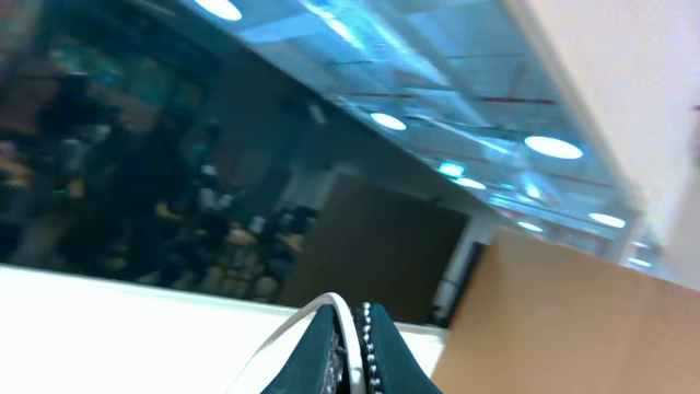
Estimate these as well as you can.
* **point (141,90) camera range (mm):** 607
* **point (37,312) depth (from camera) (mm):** 472
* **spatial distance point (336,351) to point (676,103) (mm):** 2774
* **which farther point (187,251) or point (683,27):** point (683,27)
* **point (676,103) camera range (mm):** 2037
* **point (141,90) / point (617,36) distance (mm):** 1625
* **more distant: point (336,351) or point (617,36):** point (617,36)
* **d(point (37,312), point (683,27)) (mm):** 2657
